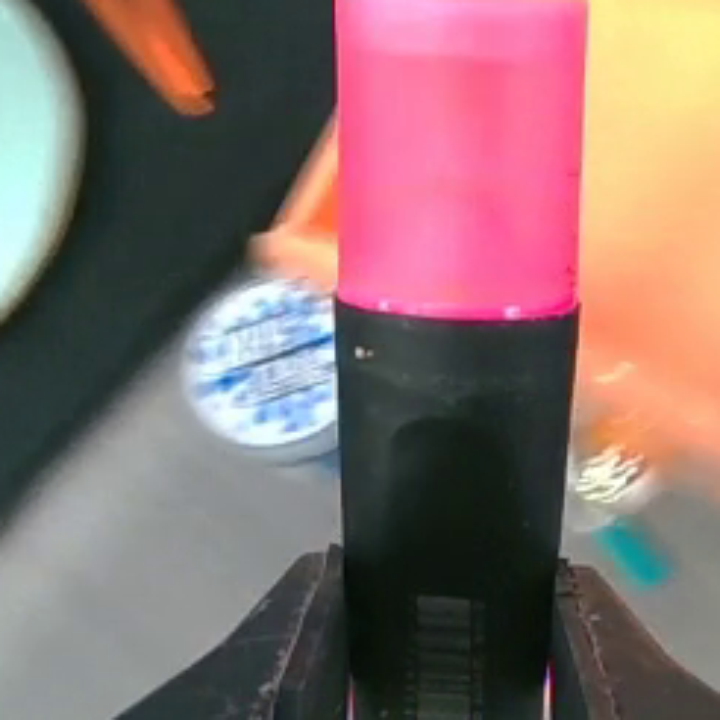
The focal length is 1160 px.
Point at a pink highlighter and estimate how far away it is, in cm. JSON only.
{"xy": [456, 89], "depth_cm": 11.0}
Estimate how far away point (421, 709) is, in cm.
13.9
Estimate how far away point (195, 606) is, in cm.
46.2
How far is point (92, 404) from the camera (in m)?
0.471
